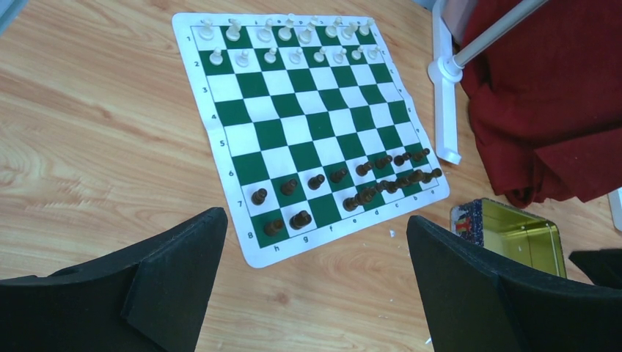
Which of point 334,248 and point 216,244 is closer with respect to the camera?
point 216,244

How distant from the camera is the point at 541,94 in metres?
0.482

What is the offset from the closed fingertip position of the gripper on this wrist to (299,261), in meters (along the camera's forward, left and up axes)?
(0.215, 0.019, -0.076)

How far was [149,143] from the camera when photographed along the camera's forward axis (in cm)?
33.9

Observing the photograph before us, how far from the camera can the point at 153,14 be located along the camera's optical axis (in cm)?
38.7

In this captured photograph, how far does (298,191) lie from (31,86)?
293 mm

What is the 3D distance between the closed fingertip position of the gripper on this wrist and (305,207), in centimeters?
23.9

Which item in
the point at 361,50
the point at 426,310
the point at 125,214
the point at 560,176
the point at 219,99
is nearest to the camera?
the point at 426,310

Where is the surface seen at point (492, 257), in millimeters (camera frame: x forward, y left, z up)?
(92, -51, -23)

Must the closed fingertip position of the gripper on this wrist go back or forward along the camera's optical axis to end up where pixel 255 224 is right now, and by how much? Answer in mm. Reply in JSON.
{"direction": "forward", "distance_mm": 207}

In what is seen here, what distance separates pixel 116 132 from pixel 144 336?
12.18 inches

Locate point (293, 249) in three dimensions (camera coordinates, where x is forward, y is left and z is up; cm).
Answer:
(36.4, 2.7, -8.1)

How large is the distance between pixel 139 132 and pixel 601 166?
0.554m

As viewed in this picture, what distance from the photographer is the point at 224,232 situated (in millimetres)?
151

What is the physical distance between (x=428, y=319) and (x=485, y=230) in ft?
1.457

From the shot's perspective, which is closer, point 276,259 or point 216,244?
point 216,244

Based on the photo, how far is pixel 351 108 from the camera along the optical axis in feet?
1.523

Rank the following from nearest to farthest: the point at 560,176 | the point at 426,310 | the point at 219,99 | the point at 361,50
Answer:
the point at 426,310 < the point at 219,99 < the point at 560,176 < the point at 361,50

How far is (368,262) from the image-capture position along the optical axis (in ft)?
1.312

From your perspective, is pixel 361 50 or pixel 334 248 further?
pixel 361 50

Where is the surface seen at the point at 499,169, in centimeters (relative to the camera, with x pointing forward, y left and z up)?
(53.0, -30.8, 1.6)

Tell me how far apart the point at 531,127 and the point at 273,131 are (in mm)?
396

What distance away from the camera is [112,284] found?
68 millimetres

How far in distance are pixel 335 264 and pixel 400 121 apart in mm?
251

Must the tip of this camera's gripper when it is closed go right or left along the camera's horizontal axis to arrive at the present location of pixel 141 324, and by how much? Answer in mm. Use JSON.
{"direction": "left", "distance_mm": 44}

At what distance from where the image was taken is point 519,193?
1.743ft

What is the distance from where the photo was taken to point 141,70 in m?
0.359
